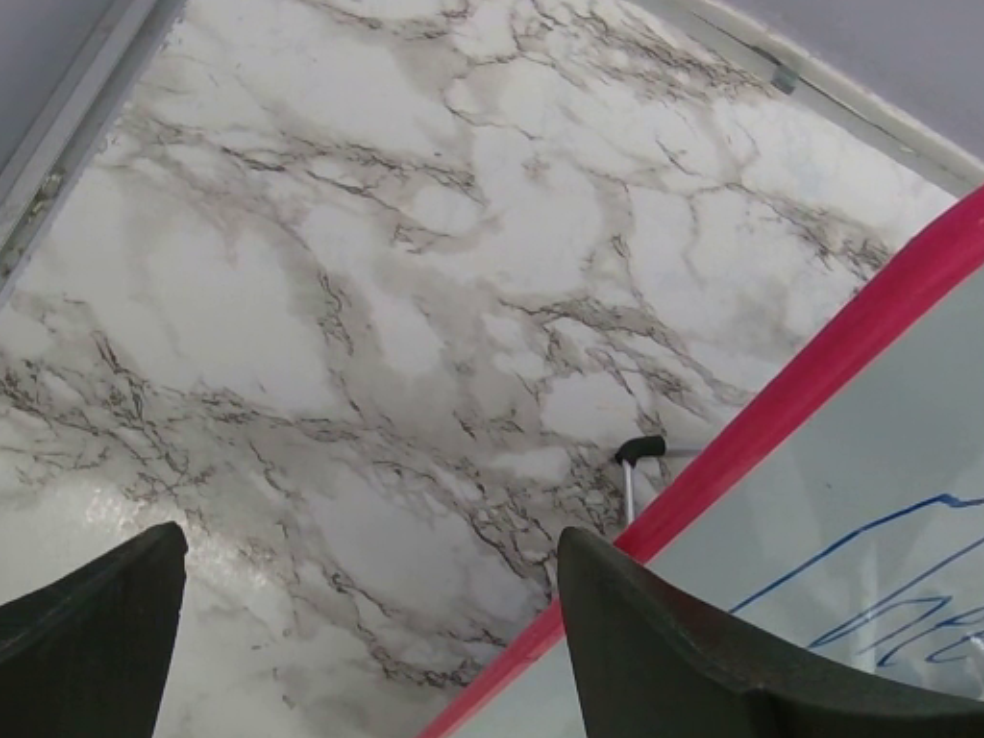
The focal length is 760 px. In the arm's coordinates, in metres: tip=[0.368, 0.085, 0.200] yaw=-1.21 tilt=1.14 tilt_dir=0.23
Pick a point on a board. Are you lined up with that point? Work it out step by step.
Board: at (844, 517)
Where the gripper would land if lowered vertically: (267, 595)
Gap right in the image ≈ 0.078 m
Gap up in the image ≈ 0.003 m
Image right, in the arm's axes = (cos(yaw), sin(yaw)) = (cos(-1.21), sin(-1.21)) = (0.353, -0.936)
Image up, in the arm's axes = (-sin(yaw), cos(yaw)) = (0.936, 0.353)
Move = gap right × image right + gap up × image up = 0.078 × (0.353, -0.936) + 0.003 × (0.936, 0.353) = (0.030, -0.072) m
Goal = tip + move = (0.368, 0.085) + (0.030, -0.072) = (0.398, 0.013) m
Distance to move = √(0.030² + (-0.072)²) = 0.078 m
Lined up (within 0.02 m)? 0.078 ≥ 0.02, so no
